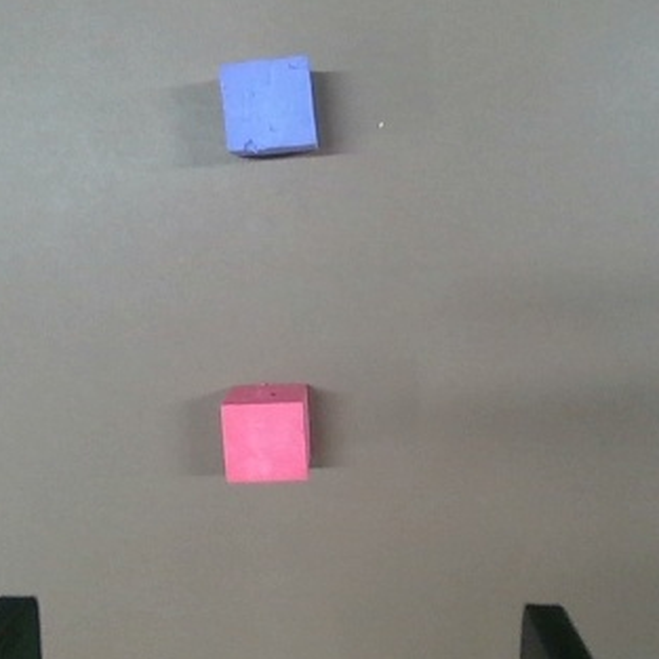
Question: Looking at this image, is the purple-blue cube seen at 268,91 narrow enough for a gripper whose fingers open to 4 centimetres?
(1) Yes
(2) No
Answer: 2

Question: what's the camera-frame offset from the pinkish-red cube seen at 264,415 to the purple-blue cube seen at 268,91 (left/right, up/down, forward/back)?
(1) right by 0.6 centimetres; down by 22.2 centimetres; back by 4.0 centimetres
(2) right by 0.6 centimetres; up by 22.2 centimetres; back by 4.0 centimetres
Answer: 2

